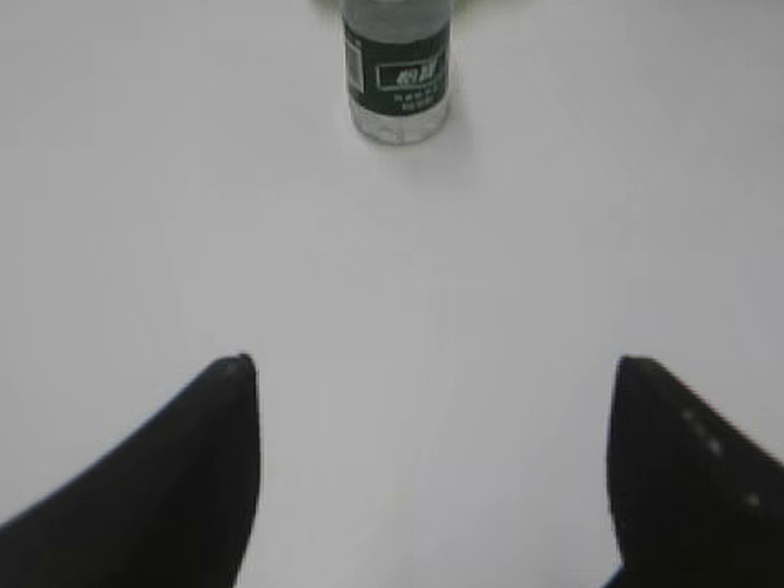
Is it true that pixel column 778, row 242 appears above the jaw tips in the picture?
Yes
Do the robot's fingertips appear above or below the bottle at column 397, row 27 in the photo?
Below
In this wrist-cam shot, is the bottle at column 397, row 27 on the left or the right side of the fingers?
Left
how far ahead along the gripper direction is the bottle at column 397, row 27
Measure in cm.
31.1 cm
